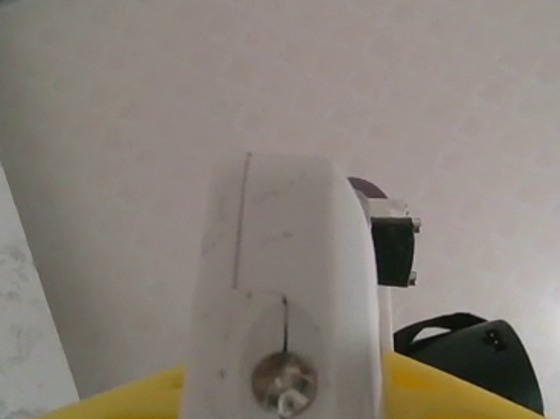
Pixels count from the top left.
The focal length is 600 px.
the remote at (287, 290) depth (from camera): 58 mm.
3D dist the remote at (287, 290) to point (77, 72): 805 mm.
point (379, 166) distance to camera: 753 mm.
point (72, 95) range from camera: 792 mm.
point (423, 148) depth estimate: 748 mm.
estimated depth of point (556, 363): 739 mm.
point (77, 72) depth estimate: 792 mm.
